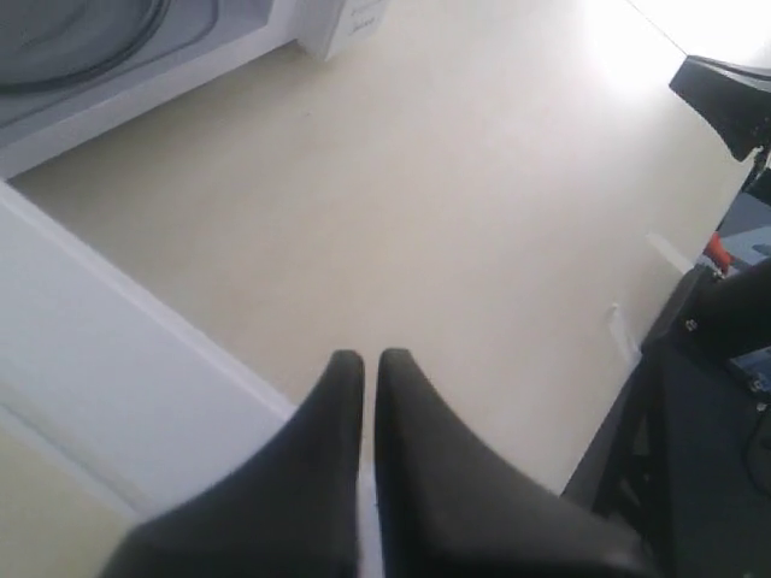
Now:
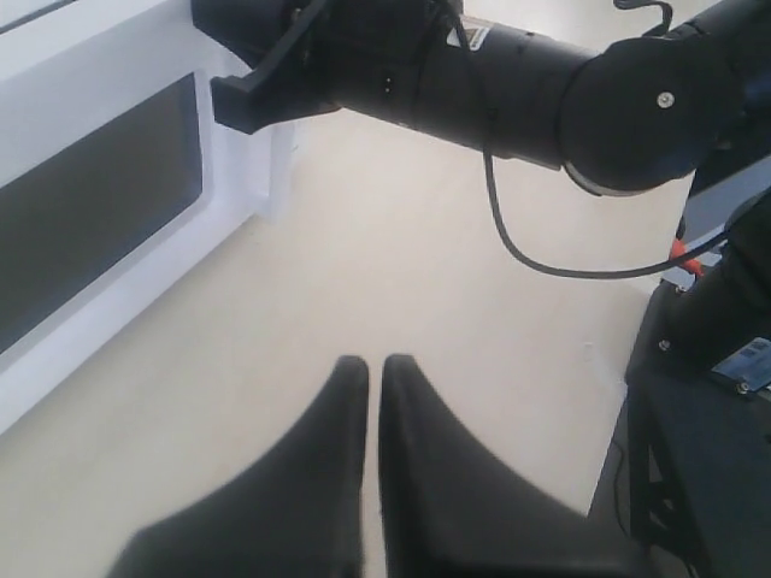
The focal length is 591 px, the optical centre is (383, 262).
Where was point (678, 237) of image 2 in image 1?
[720, 227]
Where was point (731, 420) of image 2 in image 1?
[733, 413]
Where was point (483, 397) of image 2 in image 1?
[501, 332]
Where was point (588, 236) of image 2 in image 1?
[637, 201]
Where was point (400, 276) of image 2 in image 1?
[443, 191]
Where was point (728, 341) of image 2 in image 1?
[760, 335]
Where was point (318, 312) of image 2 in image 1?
[354, 205]
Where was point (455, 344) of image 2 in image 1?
[484, 273]
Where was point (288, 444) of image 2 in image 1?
on the gripper
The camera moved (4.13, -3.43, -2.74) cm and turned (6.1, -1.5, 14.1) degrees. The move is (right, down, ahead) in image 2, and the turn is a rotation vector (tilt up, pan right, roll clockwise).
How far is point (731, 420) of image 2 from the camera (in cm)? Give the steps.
In image 1: (733, 413)
Lens distortion: small
With the camera's turn undone = (733, 413) rotated by (-6.1, 1.5, -14.1) degrees = (799, 387)
Shift in x = 799 - 731 = 68 px
Pixels from centre = 799 - 383 = 416 px
Depth = (focal length × move right - pixels from centre × move ahead) / shift = (591 × 4.13 - 416 × (-2.74)) / 68 = (2440.83 - (-1139.84)) / 68 = 3580.67 / 68 = 52.7 cm
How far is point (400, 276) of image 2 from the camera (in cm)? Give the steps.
In image 1: (443, 191)
Lens distortion: small
With the camera's turn undone = (443, 191) rotated by (-6.1, 1.5, -14.1) degrees = (447, 239)
Shift in x = 447 - 400 = 47 px
Pixels from centre = 447 - 383 = 64 px
Depth = (focal length × move right - pixels from centre × move ahead) / shift = (591 × 4.13 - 64 × (-2.74)) / 47 = (2440.83 - (-175.36)) / 47 = 2616.19 / 47 = 55.7 cm
